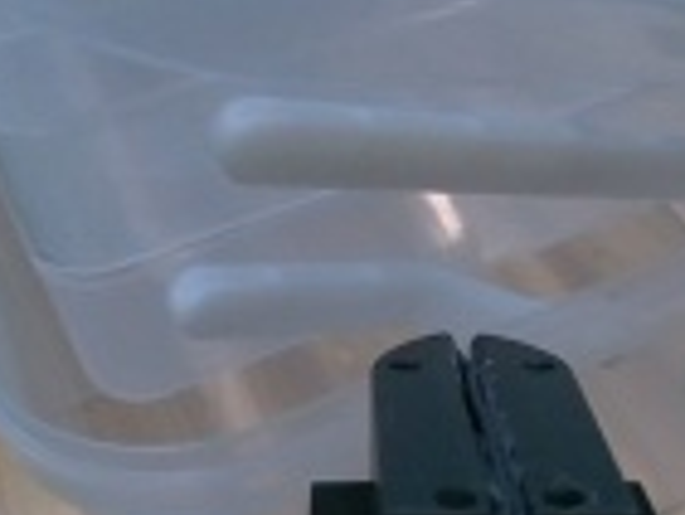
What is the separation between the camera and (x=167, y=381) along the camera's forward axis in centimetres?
26.8

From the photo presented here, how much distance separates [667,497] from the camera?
23.6 centimetres

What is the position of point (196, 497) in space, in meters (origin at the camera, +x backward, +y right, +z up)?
(-0.145, -0.020, -0.034)

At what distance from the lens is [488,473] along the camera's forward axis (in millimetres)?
86

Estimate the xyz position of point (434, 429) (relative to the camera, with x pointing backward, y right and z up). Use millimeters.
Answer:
(-91, 8, -15)

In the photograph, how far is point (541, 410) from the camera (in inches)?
3.69

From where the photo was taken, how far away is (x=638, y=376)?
0.622 feet

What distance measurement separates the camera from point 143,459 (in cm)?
14.5

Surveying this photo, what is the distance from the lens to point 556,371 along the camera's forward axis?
10.7cm

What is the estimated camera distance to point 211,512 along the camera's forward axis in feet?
0.472

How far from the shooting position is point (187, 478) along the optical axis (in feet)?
0.473

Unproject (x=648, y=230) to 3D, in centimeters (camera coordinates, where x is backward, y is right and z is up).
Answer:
(-29.9, 8.7, 0.7)
